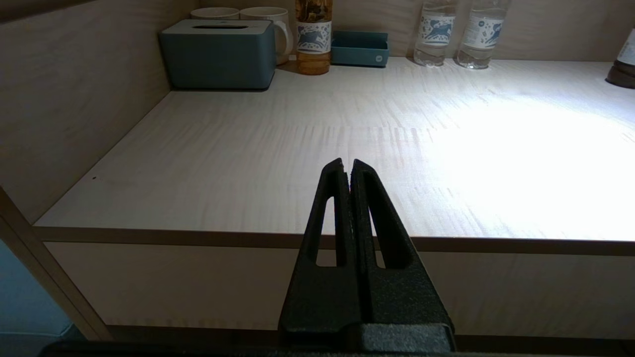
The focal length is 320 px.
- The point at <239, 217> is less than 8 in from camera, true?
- no
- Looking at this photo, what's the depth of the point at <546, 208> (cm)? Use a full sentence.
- Relative to the camera, the point at <546, 208> sits at a depth of 32.1 cm.
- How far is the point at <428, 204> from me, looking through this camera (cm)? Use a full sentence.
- From the lens, the point at <428, 204> is about 32.4 cm away.
